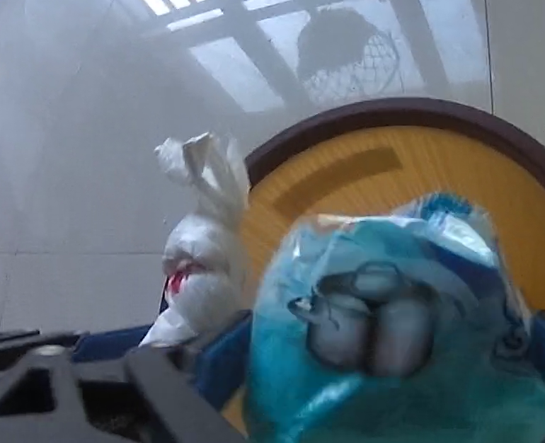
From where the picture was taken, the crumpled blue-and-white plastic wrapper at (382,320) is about 0.11 m away.
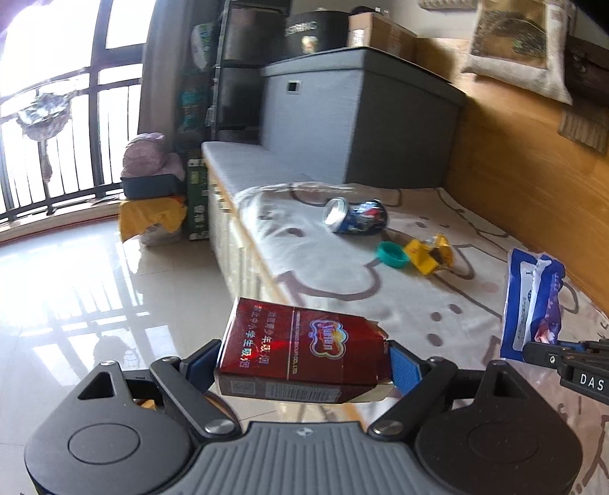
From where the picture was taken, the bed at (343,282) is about 0.35 m away.
